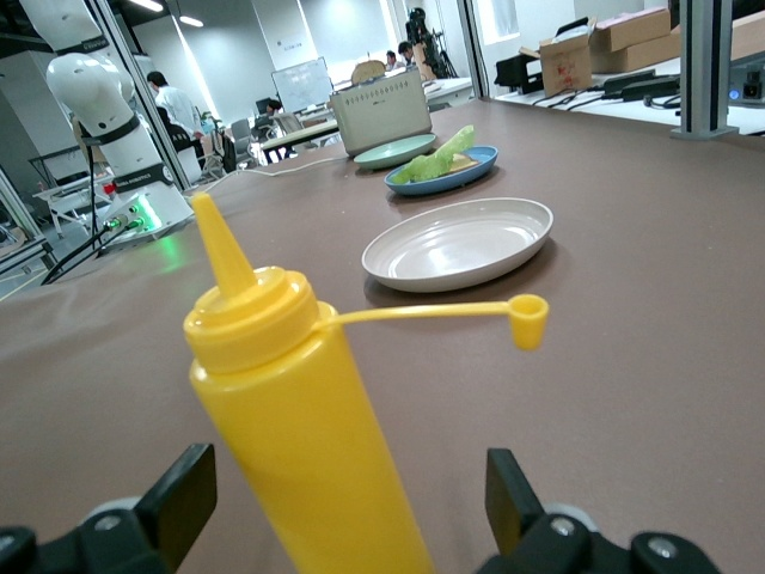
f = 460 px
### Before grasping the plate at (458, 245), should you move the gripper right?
yep

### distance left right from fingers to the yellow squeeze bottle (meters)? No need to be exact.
0.02 m to the left

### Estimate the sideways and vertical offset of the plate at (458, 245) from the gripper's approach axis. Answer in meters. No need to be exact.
0.09 m to the right, 0.07 m up

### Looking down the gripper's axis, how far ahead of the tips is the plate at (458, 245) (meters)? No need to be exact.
0.35 m

